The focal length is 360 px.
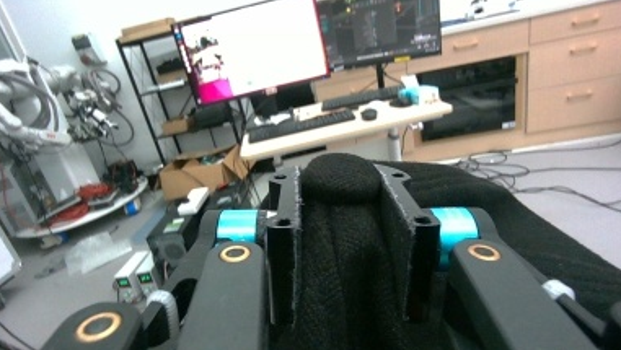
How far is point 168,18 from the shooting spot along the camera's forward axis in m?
2.533

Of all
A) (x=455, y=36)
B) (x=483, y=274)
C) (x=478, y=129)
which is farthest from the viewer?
(x=478, y=129)

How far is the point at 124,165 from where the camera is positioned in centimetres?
290.8

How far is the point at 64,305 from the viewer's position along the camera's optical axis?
173.5cm

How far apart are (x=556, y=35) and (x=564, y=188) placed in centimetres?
88.5

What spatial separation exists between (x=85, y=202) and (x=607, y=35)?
341.8cm

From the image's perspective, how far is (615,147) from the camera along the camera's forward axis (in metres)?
2.088

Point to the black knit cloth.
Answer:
[338,243]

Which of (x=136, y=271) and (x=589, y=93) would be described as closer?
(x=136, y=271)

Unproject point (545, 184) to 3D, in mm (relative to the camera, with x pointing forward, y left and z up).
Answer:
(1874, -1223, -51)

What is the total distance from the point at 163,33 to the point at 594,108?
9.416 feet

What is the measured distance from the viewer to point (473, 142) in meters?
2.327

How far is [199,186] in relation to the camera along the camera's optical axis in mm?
2460

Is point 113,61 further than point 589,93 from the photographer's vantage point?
Yes

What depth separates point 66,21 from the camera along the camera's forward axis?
270.2 cm

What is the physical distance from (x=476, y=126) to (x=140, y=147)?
2.650 meters

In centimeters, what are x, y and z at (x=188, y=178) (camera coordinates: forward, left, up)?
(245.7, 85.8, -2.3)

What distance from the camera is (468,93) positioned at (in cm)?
222.3
